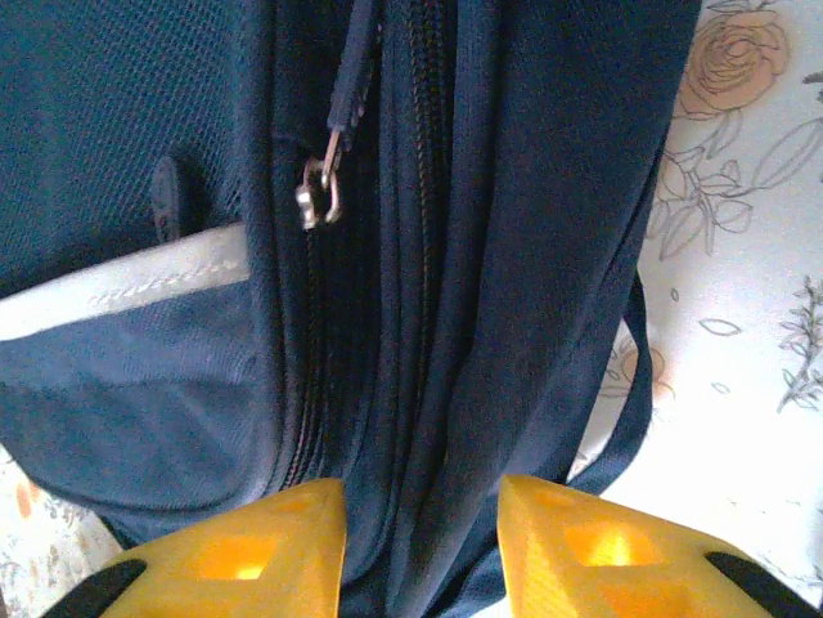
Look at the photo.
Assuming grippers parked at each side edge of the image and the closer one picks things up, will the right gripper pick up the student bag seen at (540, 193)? Yes.
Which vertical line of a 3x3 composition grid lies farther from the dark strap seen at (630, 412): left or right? Left.
